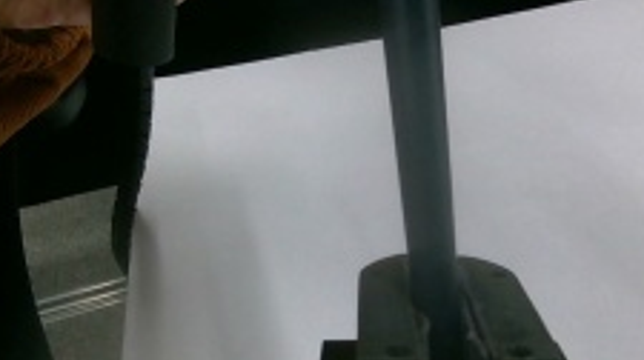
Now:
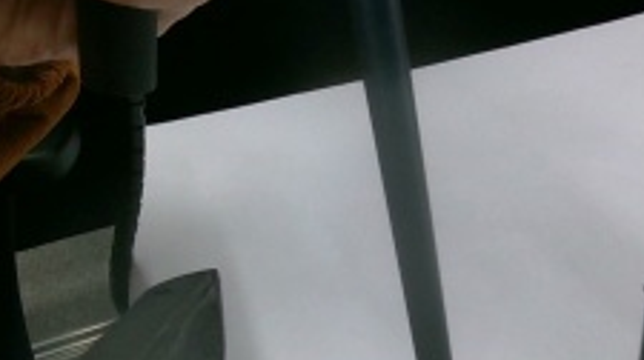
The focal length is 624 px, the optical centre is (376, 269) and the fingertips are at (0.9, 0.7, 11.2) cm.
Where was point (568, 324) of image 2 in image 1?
[580, 293]
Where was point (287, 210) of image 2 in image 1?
[297, 168]
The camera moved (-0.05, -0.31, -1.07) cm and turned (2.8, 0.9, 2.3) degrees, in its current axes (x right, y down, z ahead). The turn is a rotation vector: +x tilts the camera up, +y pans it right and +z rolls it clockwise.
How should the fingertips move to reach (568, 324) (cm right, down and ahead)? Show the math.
In image 1: (580, 293)
Lens distortion: small
Without the rotation = (580, 293) rotated by (-2.8, -0.9, -2.3) degrees = (571, 315)
Parallax in y = 315 − 324 = -9 px, too small to triangulate
Depth ≈ 26.2 cm
Right of the camera = (x − centre x) × depth / focal length = (568 − 376) × 26.2 / 624 = 8.1 cm
Down from the camera = (y − centre y) × depth / focal length = (324 − 269) × 26.2 / 624 = 2.3 cm
From the fingertips = (right, down, depth) − fingertips = (8.1, 2.3, 26.2) − (0.9, 0.7, 11.2) = (7.2, 1.6, 15.0) cm
Between the fingers? no
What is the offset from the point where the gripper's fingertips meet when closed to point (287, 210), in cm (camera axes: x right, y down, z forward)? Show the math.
In image 1: (297, 168)
Lens distortion: small
Without the rotation = (297, 168) rotated by (-2.8, -0.9, -2.3) degrees = (284, 202)
Parallax in y = 202 − 210 = -8 px, too small to triangulate
Depth ≈ 37.0 cm
Right of the camera = (x − centre x) × depth / focal length = (287 − 376) × 37.0 / 624 = -5.3 cm
Down from the camera = (y − centre y) × depth / focal length = (210 − 269) × 37.0 / 624 = -3.5 cm
From the fingertips = (right, down, depth) − fingertips = (-5.3, -3.5, 37.0) − (0.9, 0.7, 11.2) = (-6.2, -4.2, 25.8) cm
Between the fingers? no
